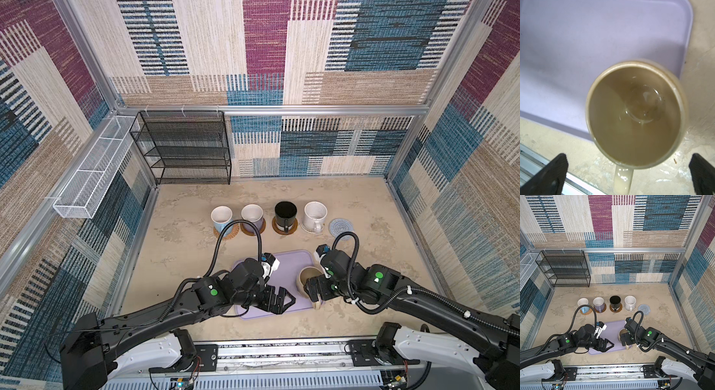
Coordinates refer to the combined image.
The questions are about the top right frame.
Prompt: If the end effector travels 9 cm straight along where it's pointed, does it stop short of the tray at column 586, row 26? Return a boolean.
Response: True

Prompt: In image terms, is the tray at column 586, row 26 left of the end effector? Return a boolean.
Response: True

